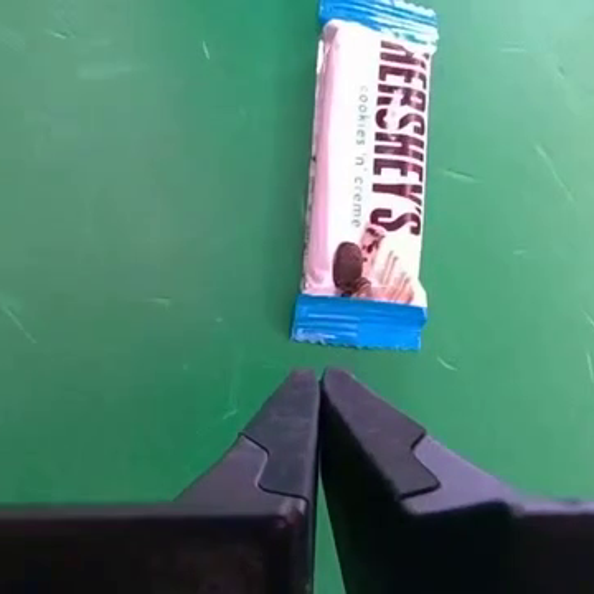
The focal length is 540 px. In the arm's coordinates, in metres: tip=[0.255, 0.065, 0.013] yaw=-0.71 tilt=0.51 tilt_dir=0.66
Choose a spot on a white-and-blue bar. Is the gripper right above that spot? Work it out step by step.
White-and-blue bar: pixel (368, 179)
Where the gripper would land: (303, 385)
Gap right in the picture ≈ 0.014 m
Gap up in the picture ≈ 0.051 m
Picture right, in the arm's axes = (cos(yaw), sin(yaw)) = (cos(-0.71), sin(-0.71)) = (0.758, -0.652)
Picture up, in the arm's axes = (-sin(yaw), cos(yaw)) = (0.652, 0.758)
Move = gap right * picture right + gap up * picture up = 0.014 * (0.758, -0.652) + 0.051 * (0.652, 0.758) = (0.044, 0.030) m
New position = tip + move = (0.255, 0.065) + (0.044, 0.030) = (0.299, 0.095) m
Distance to move = sqrt(0.044^2 + 0.030^2) = 0.053 m
Lined up (within 0.02 m)? 0.053 >= 0.02, so no
